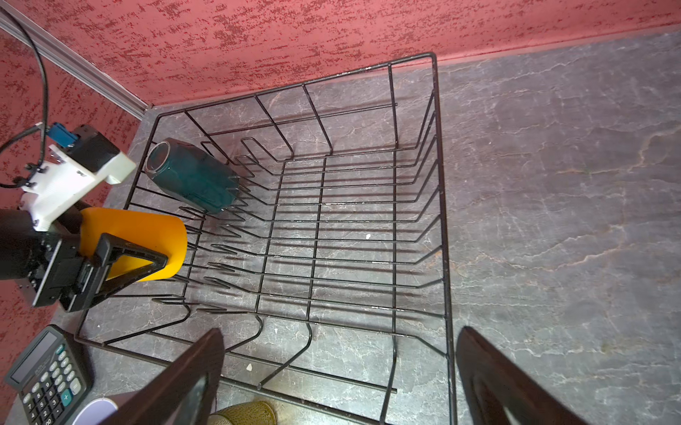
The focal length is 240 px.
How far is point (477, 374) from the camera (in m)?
0.08
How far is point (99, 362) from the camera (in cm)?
42.6
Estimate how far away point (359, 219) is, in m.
0.36
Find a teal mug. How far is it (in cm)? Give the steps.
Location: (191, 180)
Endpoints: (177, 199), (206, 153)
Size in pixels = √((206 − 177)² + (199 − 153)²) = 54 px
Actual size ≈ 7.6 cm
Depth = focal length × actual size / size in pixels = 240 × 7.6 / 54 = 33.8 cm
